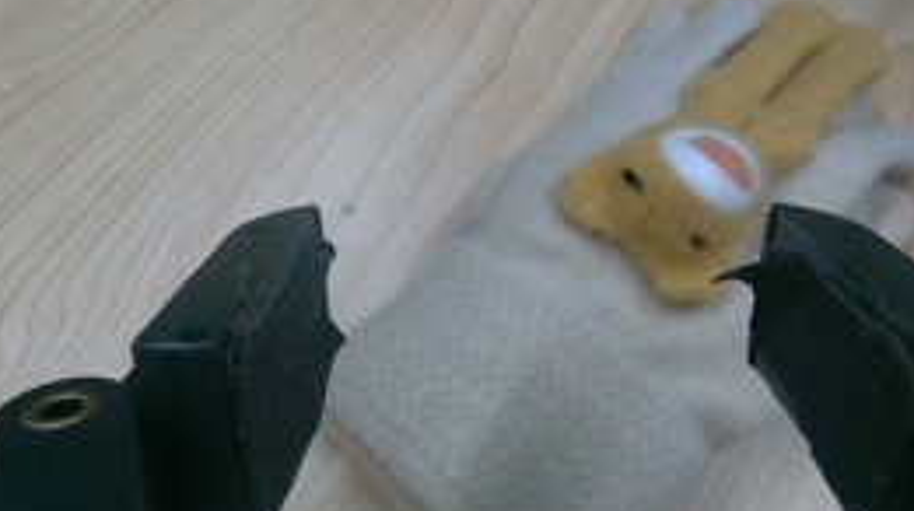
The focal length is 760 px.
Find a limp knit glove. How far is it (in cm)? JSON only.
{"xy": [541, 393], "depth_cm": 15.0}
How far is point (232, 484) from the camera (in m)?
0.075
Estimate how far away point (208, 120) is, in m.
0.226
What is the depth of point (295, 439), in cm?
9.0
